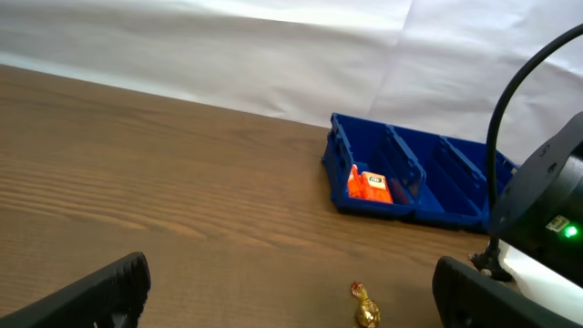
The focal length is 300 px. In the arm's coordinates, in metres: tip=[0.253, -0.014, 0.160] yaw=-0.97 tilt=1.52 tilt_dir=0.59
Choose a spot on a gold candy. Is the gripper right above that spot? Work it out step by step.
Gold candy: pixel (366, 309)
Spot straight below the gripper: below the picture
Error right in the picture ≈ 0.105 m
Error up in the picture ≈ 0.107 m
Picture right, in the arm's axes = (cos(yaw), sin(yaw)) = (cos(-0.97), sin(-0.97)) = (0.565, -0.825)
Picture up, in the arm's axes = (-sin(yaw), cos(yaw)) = (0.825, 0.565)
Move = error right * picture right + error up * picture up = 0.105 * (0.565, -0.825) + 0.107 * (0.825, 0.565) = (0.148, -0.026) m
Target = tip + move = (0.253, -0.014) + (0.148, -0.026) = (0.401, -0.040) m
Distance to move = sqrt(0.148^2 + (-0.026)^2) = 0.150 m
Lined up (within 0.02 m)? 0.150 >= 0.02, so no
